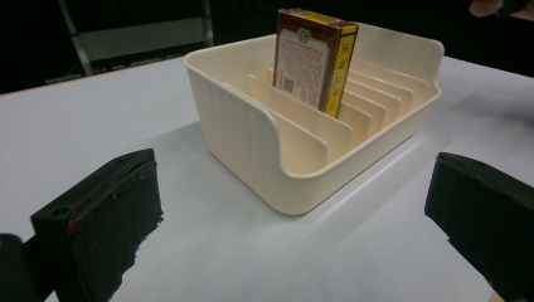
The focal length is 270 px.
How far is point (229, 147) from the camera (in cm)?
22.1
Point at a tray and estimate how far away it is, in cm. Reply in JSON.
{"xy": [295, 151], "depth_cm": 20.9}
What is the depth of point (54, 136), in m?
0.290
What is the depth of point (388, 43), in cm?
30.5
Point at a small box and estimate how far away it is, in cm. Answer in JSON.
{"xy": [316, 37], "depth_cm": 20.5}
